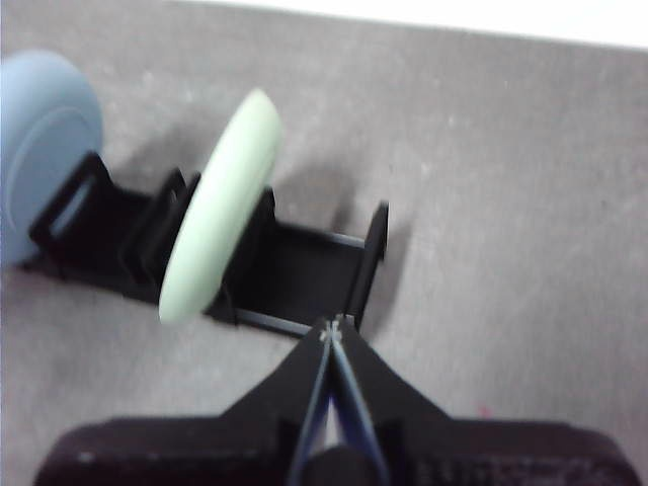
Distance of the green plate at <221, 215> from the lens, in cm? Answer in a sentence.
From the lens, the green plate at <221, 215> is about 29.3 centimeters away.
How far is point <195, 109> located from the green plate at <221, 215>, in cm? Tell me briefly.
Straight-line distance, point <195, 109> to the green plate at <221, 215>: 37.3 centimeters.
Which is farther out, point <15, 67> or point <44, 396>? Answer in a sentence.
In this photo, of point <15, 67> and point <44, 396>, the more distant one is point <44, 396>.
